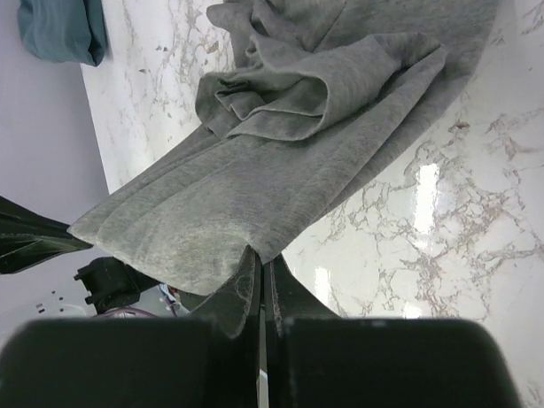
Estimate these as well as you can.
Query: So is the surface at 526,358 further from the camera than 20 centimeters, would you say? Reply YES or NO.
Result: YES
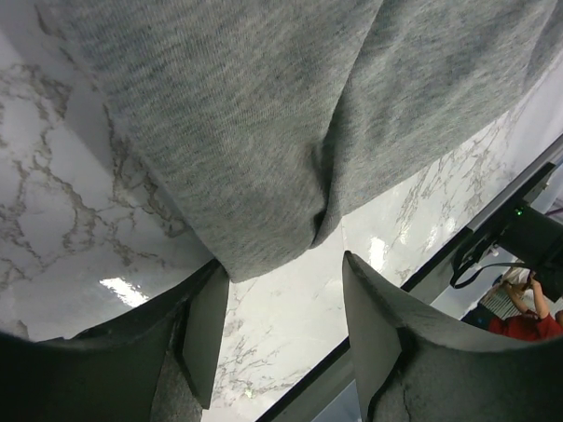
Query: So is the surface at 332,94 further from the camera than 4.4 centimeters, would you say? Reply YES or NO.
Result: YES
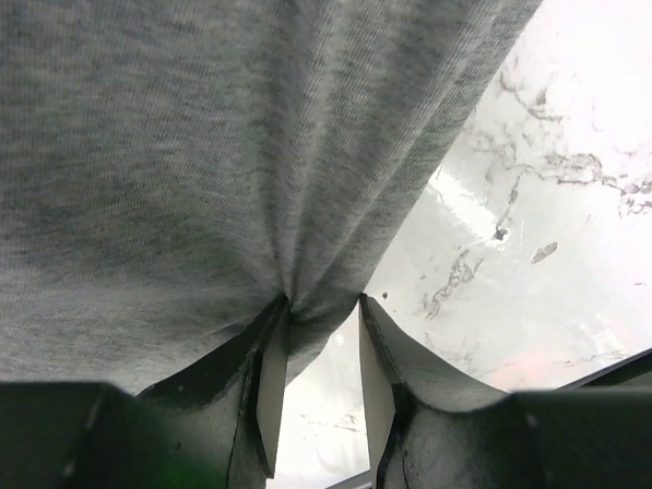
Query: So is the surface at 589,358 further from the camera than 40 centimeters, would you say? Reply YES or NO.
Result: NO
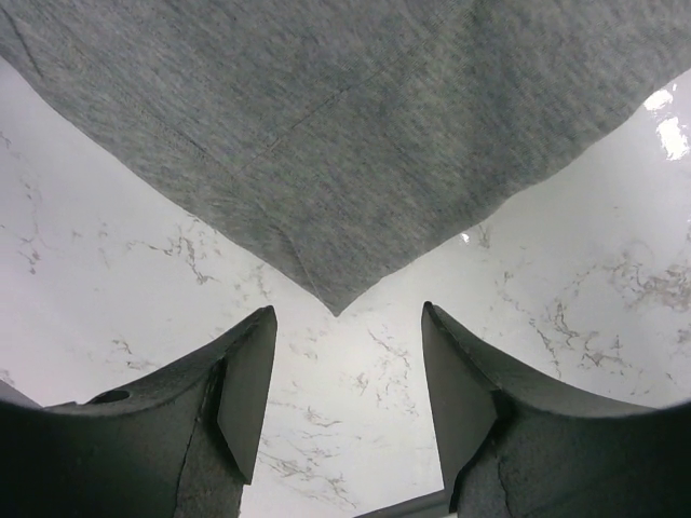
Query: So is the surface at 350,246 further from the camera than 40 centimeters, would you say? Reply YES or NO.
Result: NO
